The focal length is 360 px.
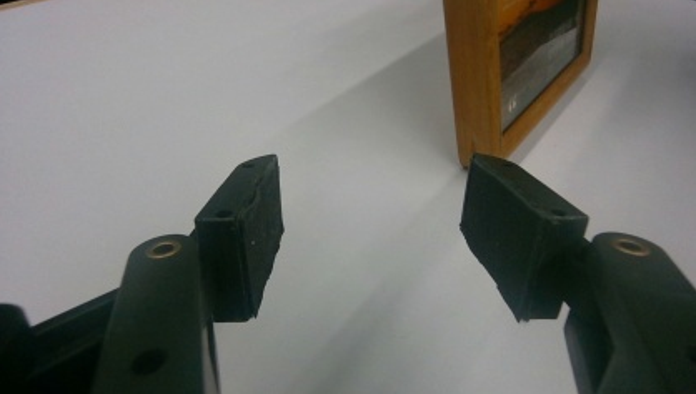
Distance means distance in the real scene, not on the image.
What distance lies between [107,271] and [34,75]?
175 mm

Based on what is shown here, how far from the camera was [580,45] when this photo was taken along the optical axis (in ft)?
0.847

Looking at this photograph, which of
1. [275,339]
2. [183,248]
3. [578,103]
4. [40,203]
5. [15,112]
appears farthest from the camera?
[578,103]

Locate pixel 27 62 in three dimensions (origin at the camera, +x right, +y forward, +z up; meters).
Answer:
(-0.220, 0.248, 0.092)

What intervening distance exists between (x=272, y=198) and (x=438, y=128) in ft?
0.535

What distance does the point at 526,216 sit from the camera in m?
0.079

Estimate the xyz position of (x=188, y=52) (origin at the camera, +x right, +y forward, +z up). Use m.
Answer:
(-0.120, 0.271, 0.109)

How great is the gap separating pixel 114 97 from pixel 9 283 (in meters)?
0.130

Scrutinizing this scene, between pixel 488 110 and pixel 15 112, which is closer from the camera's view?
pixel 488 110

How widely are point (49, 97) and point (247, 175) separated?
21.1 centimetres

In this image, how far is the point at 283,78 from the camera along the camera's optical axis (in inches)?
10.14

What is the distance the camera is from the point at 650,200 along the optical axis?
0.207 meters

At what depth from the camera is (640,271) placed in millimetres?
63

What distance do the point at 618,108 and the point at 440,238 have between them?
200mm

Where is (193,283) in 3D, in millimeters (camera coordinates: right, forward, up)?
(-28, 66, -16)

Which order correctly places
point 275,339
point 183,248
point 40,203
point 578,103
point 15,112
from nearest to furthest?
point 183,248 < point 275,339 < point 40,203 < point 15,112 < point 578,103

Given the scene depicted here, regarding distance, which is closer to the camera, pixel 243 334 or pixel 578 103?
pixel 243 334

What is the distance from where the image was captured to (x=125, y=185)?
185 millimetres

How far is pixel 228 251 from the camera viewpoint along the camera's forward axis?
7.9 centimetres

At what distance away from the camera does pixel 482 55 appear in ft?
0.544

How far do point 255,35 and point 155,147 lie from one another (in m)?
0.141

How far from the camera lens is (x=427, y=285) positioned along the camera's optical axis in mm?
162
